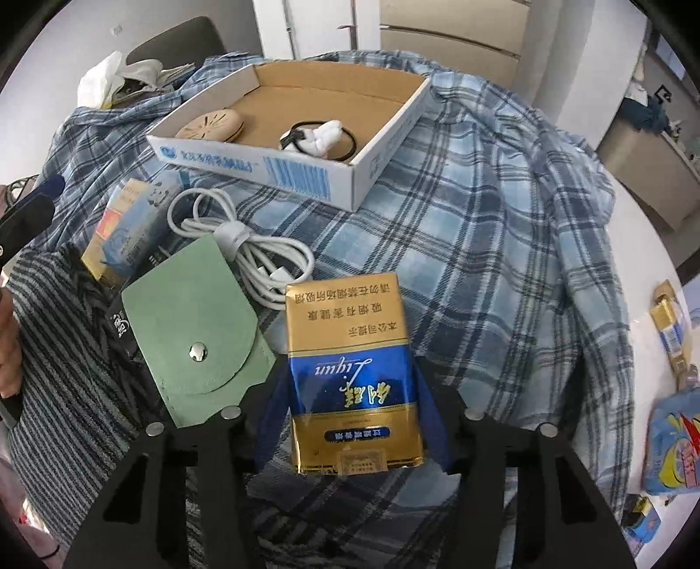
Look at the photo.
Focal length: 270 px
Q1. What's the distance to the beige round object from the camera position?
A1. 0.209 meters

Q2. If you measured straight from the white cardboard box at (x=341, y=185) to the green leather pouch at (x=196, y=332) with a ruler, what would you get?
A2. 0.116 meters

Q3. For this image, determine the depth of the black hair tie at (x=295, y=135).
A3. 0.177 meters

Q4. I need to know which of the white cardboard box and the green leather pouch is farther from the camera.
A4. The white cardboard box

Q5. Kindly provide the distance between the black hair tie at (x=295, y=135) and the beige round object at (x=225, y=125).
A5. 0.100 meters

